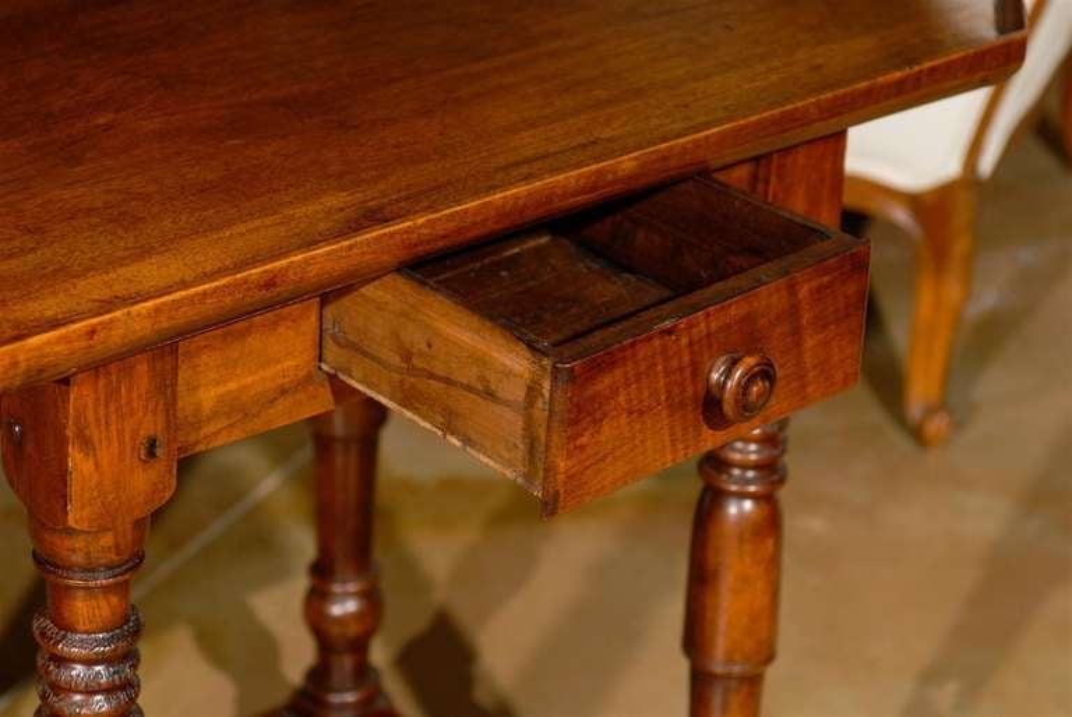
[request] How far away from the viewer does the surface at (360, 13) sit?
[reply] It's 195.5 centimeters away.
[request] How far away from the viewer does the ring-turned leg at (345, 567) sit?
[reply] It's 239.9 centimeters away.
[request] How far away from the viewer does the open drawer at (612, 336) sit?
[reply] It's 169.1 centimeters away.
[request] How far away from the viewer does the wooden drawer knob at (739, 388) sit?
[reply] It's 176.4 centimeters away.
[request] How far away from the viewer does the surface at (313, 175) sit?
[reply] It's 169.8 centimeters away.
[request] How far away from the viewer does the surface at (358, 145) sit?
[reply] It's 174.2 centimeters away.
